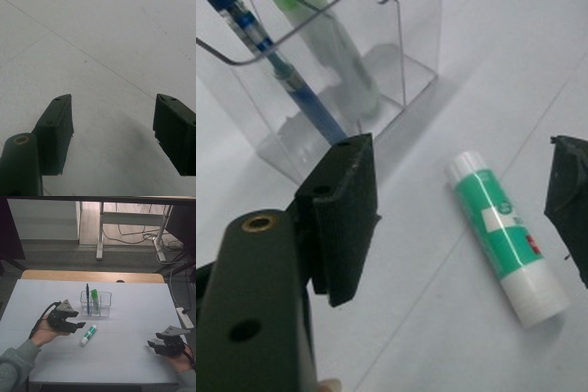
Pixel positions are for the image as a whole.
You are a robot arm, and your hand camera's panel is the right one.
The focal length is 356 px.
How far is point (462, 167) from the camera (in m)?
0.196
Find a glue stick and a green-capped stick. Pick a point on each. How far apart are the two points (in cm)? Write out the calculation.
Glue stick: at (497, 234), depth ≈ 18.0 cm
Green-capped stick: at (329, 41), depth ≈ 14.6 cm
Offset in the image plane ≈ 11.2 cm
Depth offset = 18.0 - 14.6 = 3.4 cm
Distance = √(offset in the image plane² + depth offset²) = √(11.2² + 3.4²) = 11.7 cm
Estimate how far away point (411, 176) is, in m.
0.219
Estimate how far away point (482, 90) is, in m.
0.253
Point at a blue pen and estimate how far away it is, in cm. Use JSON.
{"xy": [289, 80], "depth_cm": 14.1}
